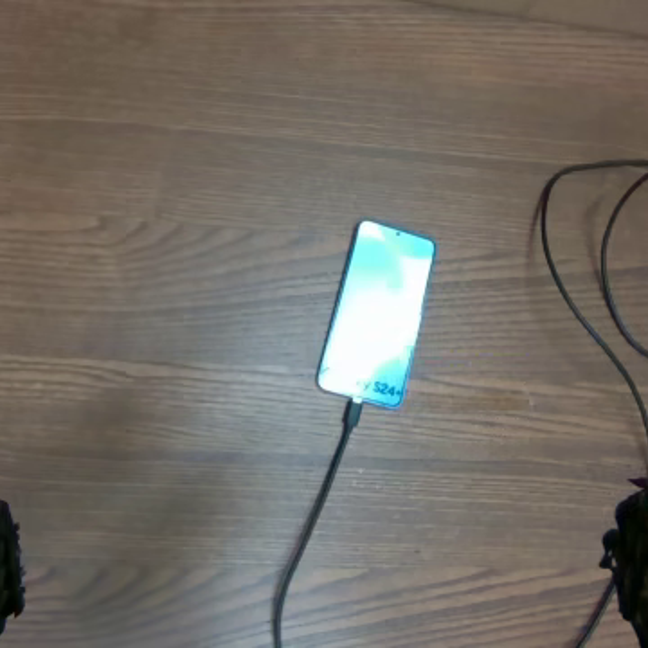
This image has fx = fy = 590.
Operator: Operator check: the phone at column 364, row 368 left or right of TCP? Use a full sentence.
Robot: Relative to my fingers, the phone at column 364, row 368 is on my right.
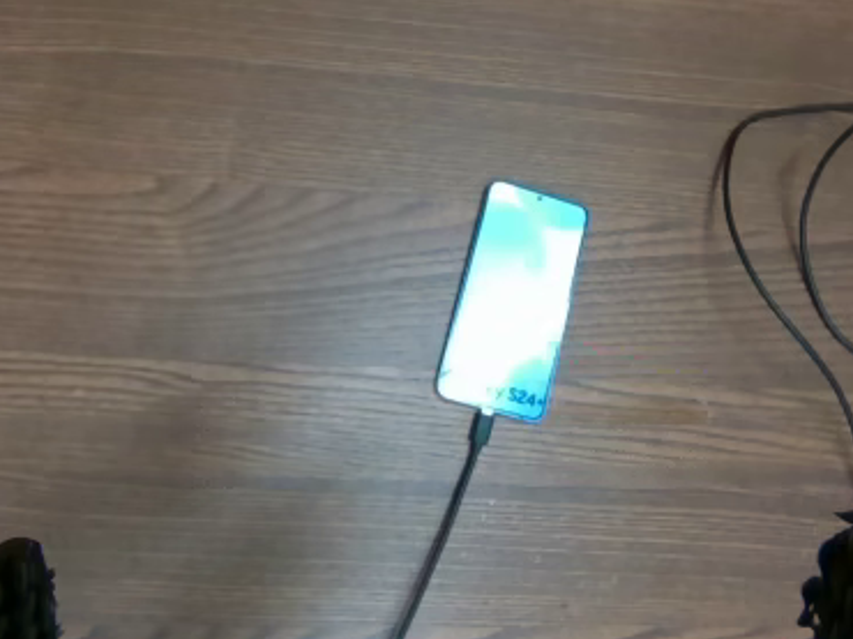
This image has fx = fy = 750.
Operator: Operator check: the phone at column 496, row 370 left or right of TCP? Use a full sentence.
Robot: Relative to my fingers, the phone at column 496, row 370 is on my right.
